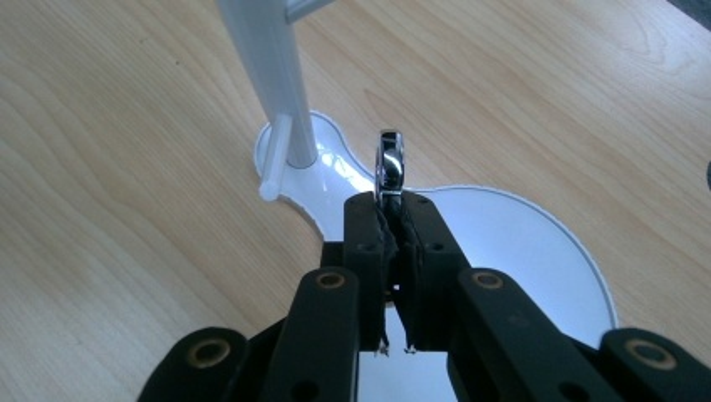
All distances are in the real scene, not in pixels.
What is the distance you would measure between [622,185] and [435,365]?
6.74 inches

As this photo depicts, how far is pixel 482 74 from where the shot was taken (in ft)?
0.835

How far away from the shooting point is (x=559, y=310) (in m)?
0.209

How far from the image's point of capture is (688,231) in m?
0.233

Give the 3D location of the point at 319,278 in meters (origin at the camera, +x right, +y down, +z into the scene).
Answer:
(-0.007, 0.016, 0.073)

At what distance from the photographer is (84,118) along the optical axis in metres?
0.243

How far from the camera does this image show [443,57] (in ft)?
0.843

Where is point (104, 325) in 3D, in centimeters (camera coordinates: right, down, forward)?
(-14.9, 7.5, 21.5)

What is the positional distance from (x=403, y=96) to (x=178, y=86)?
154mm

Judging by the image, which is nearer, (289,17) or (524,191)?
(289,17)

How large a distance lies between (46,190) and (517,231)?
297 millimetres

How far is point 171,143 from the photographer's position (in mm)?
240

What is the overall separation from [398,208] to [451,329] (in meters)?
0.038

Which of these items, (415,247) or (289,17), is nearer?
(415,247)

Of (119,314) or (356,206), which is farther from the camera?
(119,314)

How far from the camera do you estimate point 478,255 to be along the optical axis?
0.216 metres

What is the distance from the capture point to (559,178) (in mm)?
239

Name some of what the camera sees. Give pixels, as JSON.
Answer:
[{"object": "shiny metal ring", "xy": [389, 163]}]
